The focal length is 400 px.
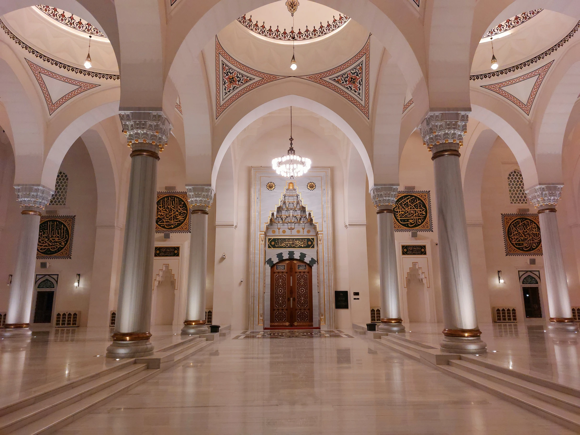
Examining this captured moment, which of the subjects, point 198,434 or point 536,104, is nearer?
point 198,434

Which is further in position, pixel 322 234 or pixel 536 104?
pixel 322 234

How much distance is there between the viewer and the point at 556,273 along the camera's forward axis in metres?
6.91

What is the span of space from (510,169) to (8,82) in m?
11.4

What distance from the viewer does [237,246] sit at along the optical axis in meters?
10.3

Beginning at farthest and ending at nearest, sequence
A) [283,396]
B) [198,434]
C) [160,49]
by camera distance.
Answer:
[160,49] > [283,396] > [198,434]

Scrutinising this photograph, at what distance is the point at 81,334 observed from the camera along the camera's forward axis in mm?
7344

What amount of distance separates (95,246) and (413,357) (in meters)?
8.27

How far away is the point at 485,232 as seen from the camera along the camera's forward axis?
10617 mm

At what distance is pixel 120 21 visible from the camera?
411 centimetres

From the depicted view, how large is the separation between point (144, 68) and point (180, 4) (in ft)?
2.75

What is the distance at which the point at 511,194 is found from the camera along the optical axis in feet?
35.5

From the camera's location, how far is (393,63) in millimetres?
6234

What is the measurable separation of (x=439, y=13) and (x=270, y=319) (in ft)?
26.1

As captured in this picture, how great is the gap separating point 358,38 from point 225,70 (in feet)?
7.73

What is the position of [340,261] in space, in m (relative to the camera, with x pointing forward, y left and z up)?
(10.39, -1.30, -1.12)

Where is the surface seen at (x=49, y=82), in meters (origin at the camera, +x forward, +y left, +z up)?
(6.89, 4.11, 2.30)

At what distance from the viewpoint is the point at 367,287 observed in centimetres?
998

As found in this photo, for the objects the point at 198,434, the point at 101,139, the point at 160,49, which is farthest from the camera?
the point at 101,139

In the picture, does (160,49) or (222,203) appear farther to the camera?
(222,203)

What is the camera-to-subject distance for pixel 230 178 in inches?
397

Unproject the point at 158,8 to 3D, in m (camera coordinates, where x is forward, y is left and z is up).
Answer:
(4.07, 1.33, 2.11)

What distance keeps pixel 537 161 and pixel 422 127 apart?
3.82 metres
